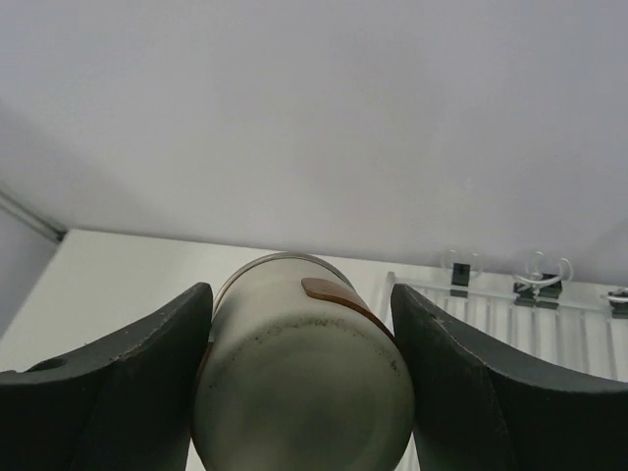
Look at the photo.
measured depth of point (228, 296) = 14.2 cm
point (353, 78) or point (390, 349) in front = Point (390, 349)
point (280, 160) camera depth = 42.2 cm
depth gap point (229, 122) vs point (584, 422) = 34.0 cm
